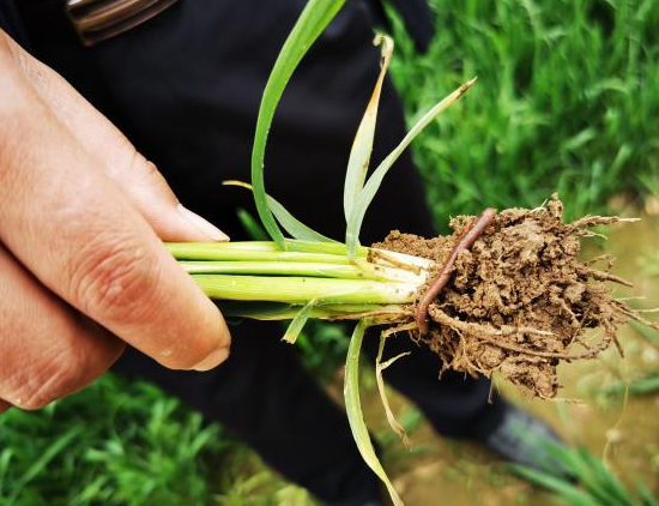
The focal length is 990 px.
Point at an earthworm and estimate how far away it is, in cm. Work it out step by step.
Position in the image: (449, 267)
Edge pixels: (417, 324), (489, 208)
Apparent span = sqrt((489 - 417)^2 + (324 - 208)^2) = 137 px
Physical span: about 4.1 cm
Distance from the camera = focal length * physical span / apparent span = 990 * 4.1 / 137 = 29.6 cm
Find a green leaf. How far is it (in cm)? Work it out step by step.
Position in the image: (364, 133)
Edge pixels: (345, 220), (388, 37)
Apparent span = sqrt((388 - 345)^2 + (220 - 37)^2) = 188 px
Physical span: about 5.7 cm
Distance from the camera = focal length * physical span / apparent span = 990 * 5.7 / 188 = 30.0 cm
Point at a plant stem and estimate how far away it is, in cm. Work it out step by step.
Position in the image: (304, 289)
Edge pixels: (192, 277), (415, 294)
Apparent span = sqrt((415 - 192)^2 + (294 - 277)^2) = 224 px
Physical span: about 6.7 cm
Distance from the camera = focal length * physical span / apparent span = 990 * 6.7 / 224 = 29.6 cm
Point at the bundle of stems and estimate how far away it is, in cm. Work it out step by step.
Position in the image: (306, 279)
Edge pixels: (183, 267), (421, 287)
Apparent span = sqrt((421 - 183)^2 + (287 - 267)^2) = 239 px
Physical span: about 7.2 cm
Distance from the camera = focal length * physical span / apparent span = 990 * 7.2 / 239 = 29.8 cm
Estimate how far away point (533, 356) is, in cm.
28.8
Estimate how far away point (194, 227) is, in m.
0.306
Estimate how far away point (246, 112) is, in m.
0.357
